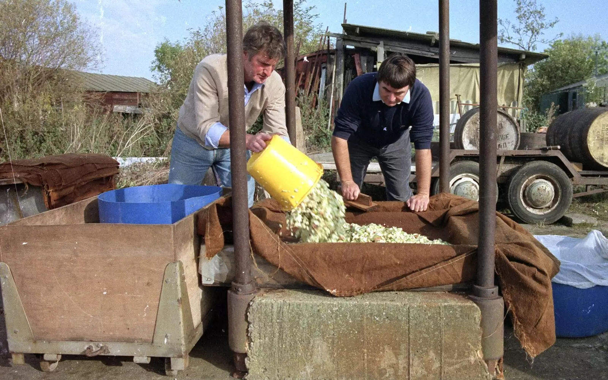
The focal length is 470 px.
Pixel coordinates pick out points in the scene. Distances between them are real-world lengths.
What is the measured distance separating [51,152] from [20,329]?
8871 mm

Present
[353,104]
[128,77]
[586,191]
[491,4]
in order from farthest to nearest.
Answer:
1. [128,77]
2. [586,191]
3. [353,104]
4. [491,4]

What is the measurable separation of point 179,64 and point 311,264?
40.2ft

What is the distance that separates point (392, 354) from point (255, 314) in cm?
70

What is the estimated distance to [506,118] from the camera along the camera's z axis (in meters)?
7.10

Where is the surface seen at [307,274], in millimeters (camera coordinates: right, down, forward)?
(16, 425, 2369)

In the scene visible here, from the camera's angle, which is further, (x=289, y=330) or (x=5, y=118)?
(x=5, y=118)

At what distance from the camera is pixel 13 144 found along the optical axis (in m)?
10.0

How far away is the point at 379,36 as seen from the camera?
11914 mm

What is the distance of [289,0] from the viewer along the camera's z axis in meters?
3.68

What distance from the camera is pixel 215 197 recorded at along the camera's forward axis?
122 inches

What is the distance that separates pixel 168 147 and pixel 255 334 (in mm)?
8575

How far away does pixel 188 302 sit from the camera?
2457 mm

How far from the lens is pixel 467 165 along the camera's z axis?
651 cm

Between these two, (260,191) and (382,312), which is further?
(260,191)

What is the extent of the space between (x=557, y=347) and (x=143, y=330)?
2371 millimetres

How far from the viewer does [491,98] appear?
2158 mm

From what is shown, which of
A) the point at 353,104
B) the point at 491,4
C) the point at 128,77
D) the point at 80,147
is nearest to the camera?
the point at 491,4

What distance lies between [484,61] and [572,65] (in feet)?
88.0

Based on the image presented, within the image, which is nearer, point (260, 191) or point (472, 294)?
point (472, 294)

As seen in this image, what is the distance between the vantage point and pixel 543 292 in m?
2.20

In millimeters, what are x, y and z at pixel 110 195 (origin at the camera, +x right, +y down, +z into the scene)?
(-1289, 35, 3123)

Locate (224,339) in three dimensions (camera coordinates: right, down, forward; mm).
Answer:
(-499, 937, 2932)
